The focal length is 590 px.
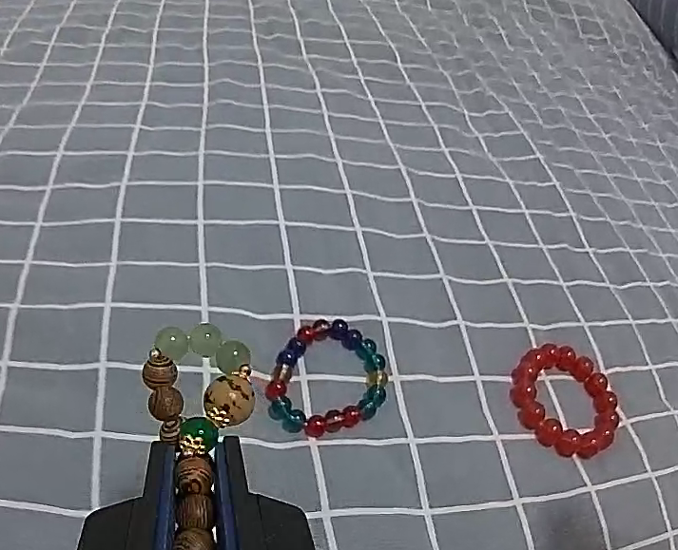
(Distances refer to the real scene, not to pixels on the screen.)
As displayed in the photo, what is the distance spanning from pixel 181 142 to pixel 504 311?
24.9 cm

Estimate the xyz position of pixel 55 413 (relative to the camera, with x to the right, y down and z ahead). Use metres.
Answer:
(-0.125, 0.062, 0.234)

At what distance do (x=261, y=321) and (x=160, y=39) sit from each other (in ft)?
1.18

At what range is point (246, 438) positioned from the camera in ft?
0.84

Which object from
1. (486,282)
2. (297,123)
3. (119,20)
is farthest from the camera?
(119,20)

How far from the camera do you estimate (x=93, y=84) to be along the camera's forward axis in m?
0.44

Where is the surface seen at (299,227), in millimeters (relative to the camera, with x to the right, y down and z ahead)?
(-24, -29, 363)

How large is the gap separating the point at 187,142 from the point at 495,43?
1.586 ft

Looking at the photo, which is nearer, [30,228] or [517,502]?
[517,502]

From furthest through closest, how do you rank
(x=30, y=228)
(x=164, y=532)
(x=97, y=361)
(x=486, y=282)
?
(x=486, y=282)
(x=30, y=228)
(x=97, y=361)
(x=164, y=532)

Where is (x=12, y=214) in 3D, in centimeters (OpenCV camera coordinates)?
(-19.7, -4.1, 31.8)

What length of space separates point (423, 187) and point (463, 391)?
178 millimetres

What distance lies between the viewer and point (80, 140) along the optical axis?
0.38 metres

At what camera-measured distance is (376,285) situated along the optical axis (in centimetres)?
34.3

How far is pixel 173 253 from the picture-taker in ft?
1.06

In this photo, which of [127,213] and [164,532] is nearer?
[164,532]

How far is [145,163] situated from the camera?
37.7 cm

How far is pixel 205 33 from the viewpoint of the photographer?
544 millimetres

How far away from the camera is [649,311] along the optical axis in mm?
400

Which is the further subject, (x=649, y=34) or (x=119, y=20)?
(x=649, y=34)

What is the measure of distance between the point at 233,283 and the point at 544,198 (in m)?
0.29

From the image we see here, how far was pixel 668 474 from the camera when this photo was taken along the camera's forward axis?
0.30m

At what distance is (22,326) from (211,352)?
17.9 centimetres
